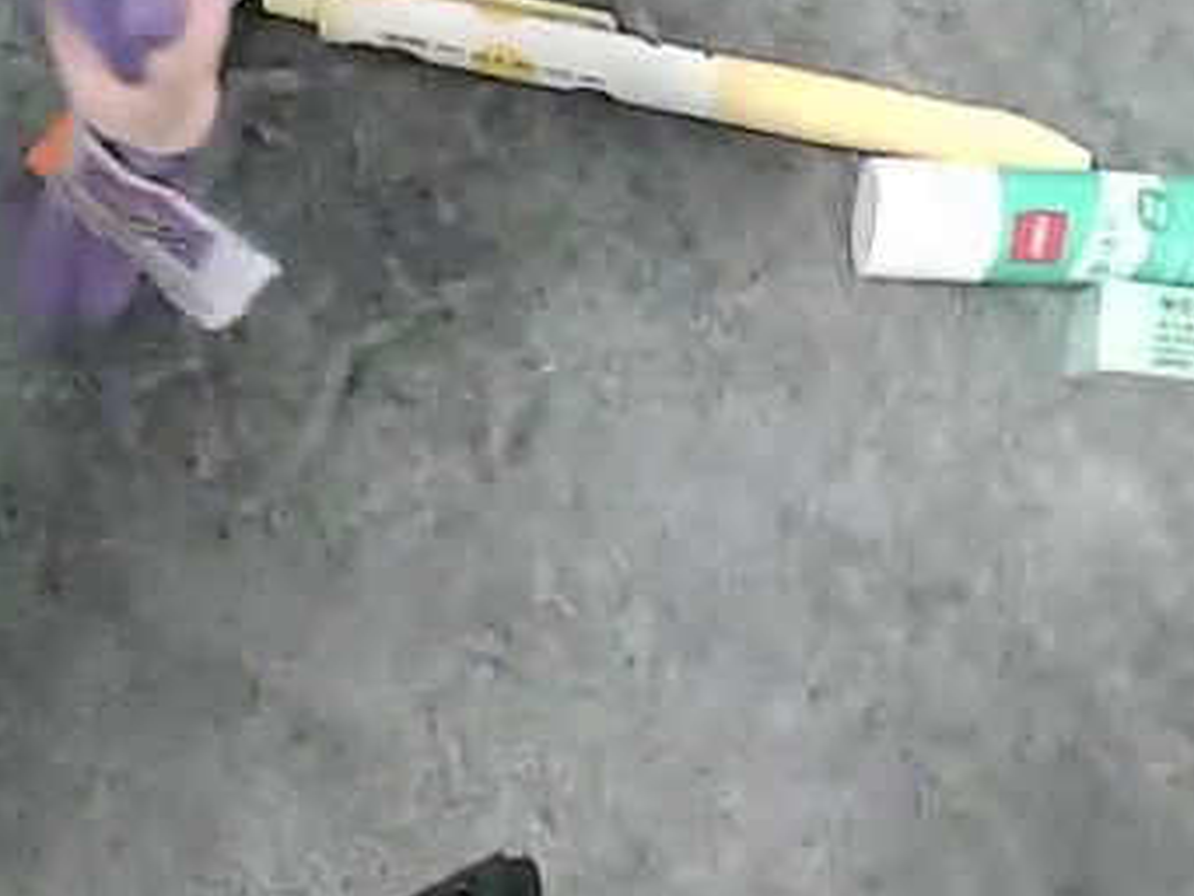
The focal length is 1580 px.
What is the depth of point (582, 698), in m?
0.275
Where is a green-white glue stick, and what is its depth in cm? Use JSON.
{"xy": [933, 222], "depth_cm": 26.5}
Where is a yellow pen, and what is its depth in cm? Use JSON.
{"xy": [505, 36], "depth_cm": 27.1}
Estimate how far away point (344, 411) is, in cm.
27.1
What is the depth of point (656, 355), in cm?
27.7
